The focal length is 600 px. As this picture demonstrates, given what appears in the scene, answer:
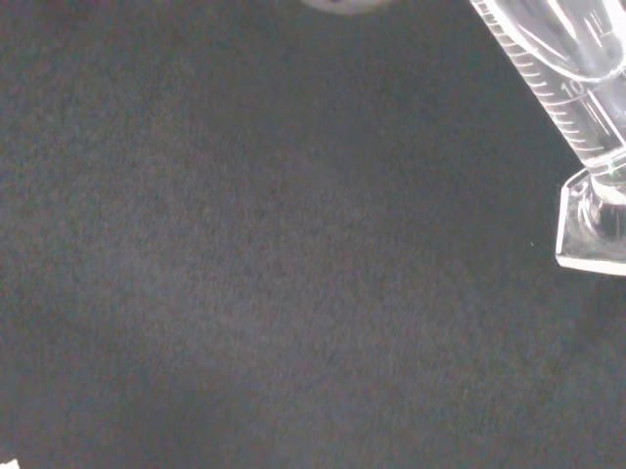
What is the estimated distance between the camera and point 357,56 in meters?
0.263

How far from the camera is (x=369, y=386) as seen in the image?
296 millimetres

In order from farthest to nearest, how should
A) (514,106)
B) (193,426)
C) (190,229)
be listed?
(193,426), (190,229), (514,106)

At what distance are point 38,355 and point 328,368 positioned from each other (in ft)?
0.484

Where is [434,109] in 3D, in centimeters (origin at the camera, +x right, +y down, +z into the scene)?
(5.3, -5.6, 26.5)

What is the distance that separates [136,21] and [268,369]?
0.175 meters

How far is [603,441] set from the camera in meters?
0.292

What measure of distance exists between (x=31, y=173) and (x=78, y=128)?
0.033m

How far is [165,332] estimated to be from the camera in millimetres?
299

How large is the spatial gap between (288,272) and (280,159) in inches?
2.13

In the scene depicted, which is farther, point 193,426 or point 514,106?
point 193,426

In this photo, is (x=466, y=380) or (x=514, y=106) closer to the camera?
(x=514, y=106)

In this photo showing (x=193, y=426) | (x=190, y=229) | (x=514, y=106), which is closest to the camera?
(x=514, y=106)

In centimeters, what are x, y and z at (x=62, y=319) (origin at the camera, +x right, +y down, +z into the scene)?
(-12.7, 4.2, 30.2)

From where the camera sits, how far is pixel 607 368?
284mm

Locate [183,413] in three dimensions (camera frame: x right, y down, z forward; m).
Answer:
(-0.068, 0.092, 0.307)

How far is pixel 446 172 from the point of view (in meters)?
0.271

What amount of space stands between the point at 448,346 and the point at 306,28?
0.529ft

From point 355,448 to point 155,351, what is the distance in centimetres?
11.2

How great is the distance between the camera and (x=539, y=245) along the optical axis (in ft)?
0.900

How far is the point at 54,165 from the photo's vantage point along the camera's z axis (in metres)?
0.285

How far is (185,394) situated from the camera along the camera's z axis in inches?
12.01

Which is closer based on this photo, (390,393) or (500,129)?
(500,129)
